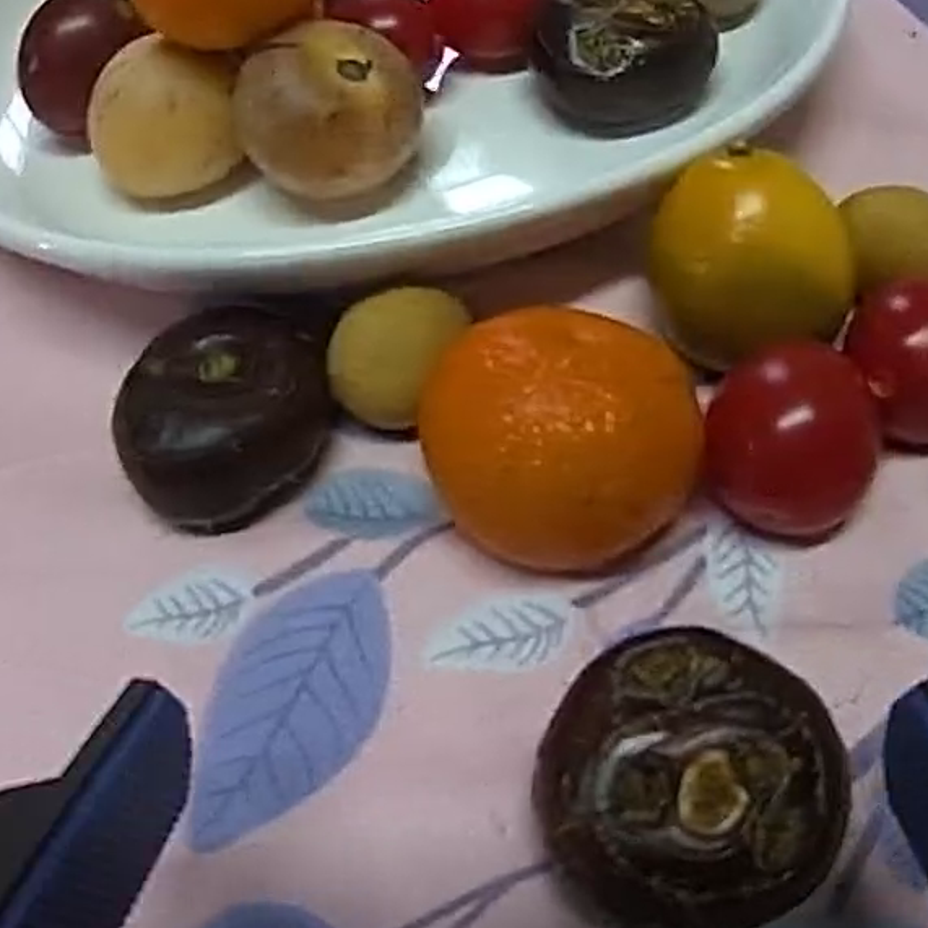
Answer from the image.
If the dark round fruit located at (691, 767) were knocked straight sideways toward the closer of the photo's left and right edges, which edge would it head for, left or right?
Right

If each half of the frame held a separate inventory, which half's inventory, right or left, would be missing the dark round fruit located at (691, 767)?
Left

